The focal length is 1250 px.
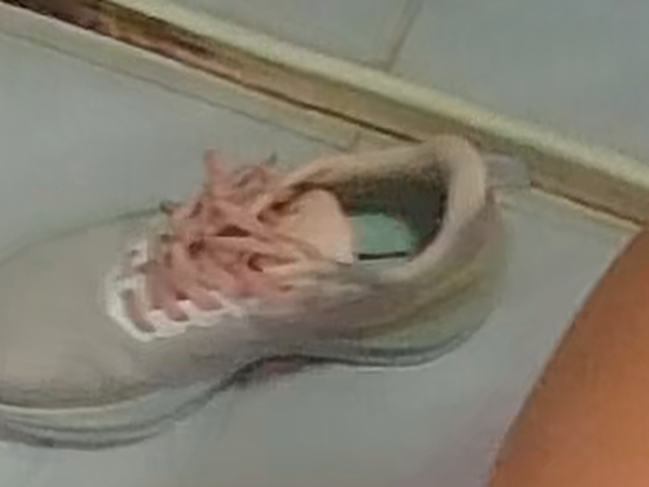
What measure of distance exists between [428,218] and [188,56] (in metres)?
0.169

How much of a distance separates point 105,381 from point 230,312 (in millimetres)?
64

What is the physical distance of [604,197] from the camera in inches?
24.31

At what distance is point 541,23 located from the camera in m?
0.774

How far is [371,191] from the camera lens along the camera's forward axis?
0.561m

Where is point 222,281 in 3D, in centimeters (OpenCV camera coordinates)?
(-4.2, 1.6, 51.0)

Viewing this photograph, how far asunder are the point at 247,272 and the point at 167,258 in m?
0.056

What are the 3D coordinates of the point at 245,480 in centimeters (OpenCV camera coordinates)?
(-3.6, 10.7, 56.9)

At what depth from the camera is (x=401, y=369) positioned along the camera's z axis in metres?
0.592

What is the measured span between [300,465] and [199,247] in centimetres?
11.5

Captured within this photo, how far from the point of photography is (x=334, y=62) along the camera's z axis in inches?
25.05

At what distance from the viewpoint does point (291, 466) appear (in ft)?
1.881

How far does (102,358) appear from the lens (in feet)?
1.716

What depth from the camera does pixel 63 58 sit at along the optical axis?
0.679 metres

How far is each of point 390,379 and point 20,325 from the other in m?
0.175

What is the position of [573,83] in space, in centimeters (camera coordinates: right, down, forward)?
(15.3, -10.0, 82.1)

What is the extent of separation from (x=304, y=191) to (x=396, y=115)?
117 millimetres

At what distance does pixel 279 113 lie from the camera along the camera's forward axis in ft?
2.152
